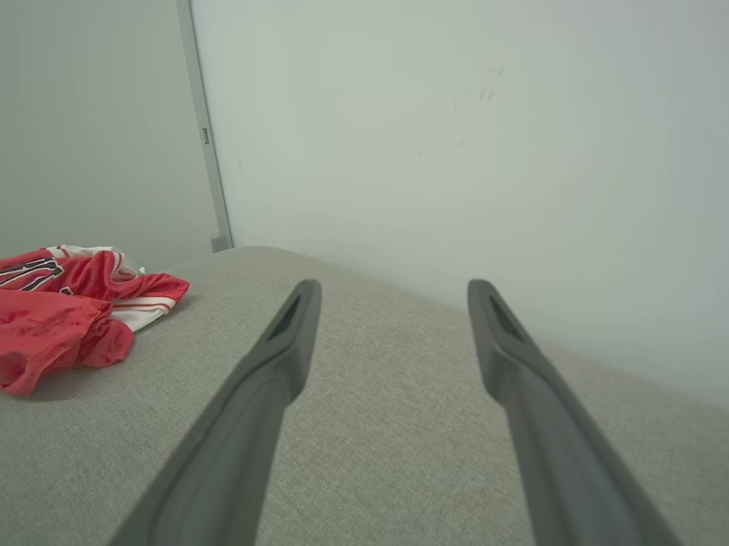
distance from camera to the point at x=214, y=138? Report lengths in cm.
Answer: ~95.7 centimetres
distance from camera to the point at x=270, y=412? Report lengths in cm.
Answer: ~7.6 centimetres
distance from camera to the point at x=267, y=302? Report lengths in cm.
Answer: ~47.6 centimetres
